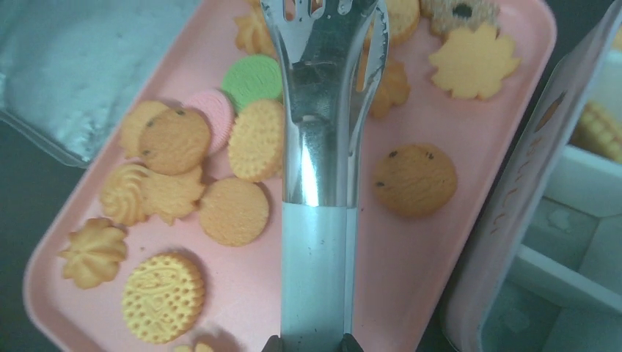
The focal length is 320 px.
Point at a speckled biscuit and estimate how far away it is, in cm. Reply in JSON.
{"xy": [415, 177], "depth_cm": 16.9}
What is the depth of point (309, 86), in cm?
9.2
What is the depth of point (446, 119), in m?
0.179
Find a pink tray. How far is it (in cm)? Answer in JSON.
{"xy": [408, 248], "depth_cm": 16.6}
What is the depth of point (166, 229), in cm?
19.7
